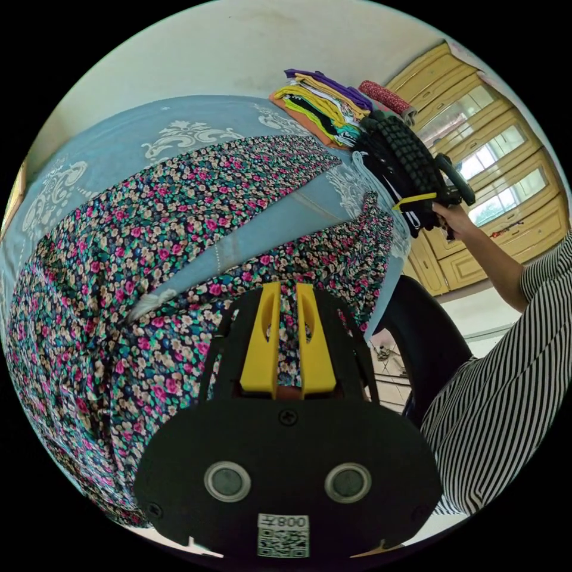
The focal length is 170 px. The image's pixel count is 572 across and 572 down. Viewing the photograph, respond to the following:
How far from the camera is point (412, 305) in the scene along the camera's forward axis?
0.445 meters

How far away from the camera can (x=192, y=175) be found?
0.266 m

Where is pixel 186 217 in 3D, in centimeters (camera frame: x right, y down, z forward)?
(-17.2, -12.2, 23.6)

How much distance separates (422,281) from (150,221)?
2296 millimetres

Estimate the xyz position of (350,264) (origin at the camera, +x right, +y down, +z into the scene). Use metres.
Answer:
(0.138, -0.058, 0.358)

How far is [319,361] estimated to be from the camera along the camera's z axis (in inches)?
2.81

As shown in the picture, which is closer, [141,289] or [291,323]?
[141,289]

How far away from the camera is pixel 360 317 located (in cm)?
33.1

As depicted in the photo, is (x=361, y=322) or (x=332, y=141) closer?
(x=361, y=322)

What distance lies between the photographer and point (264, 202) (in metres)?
0.313

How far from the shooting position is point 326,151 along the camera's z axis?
20.99 inches

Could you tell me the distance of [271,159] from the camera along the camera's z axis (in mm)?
371

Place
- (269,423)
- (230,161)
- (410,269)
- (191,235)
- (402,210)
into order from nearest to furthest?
1. (269,423)
2. (191,235)
3. (230,161)
4. (402,210)
5. (410,269)

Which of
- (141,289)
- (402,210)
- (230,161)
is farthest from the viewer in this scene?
(402,210)

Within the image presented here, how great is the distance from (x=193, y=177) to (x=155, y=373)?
356mm

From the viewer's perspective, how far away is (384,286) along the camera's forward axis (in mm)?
421

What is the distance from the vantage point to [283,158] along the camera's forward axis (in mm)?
395

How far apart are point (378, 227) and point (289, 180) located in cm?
31.3

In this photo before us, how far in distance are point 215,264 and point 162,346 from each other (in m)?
0.146

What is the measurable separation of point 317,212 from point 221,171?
246mm

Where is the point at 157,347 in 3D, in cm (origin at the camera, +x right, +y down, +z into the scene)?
(-17.5, 7.5, 17.6)

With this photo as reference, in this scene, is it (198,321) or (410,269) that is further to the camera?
(410,269)

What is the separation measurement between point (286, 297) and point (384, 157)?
0.683m
